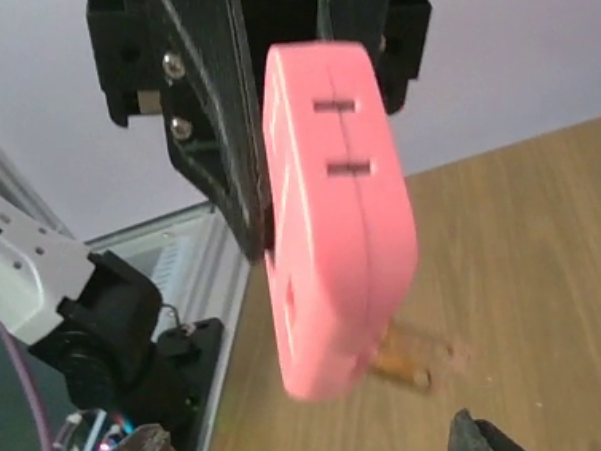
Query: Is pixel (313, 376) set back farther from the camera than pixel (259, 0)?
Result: No
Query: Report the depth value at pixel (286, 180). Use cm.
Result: 10.9
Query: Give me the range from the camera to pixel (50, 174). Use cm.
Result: 77.3
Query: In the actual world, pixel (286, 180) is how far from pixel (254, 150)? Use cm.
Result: 3.2
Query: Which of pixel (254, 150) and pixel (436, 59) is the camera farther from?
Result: pixel (436, 59)
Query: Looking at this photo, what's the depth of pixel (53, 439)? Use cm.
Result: 55.7
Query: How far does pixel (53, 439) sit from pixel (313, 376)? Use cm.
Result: 52.2
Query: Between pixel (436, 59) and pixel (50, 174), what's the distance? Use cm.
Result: 47.9
